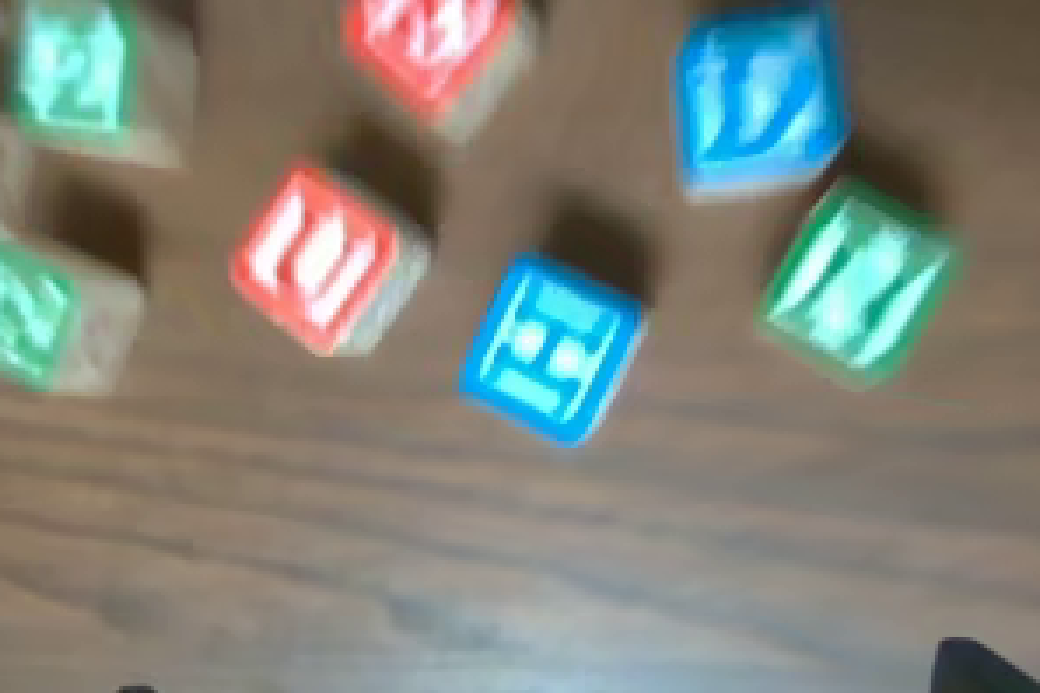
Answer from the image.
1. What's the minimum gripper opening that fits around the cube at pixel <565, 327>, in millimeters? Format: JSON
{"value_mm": 32}
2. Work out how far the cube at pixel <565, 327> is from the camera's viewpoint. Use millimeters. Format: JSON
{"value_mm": 243}
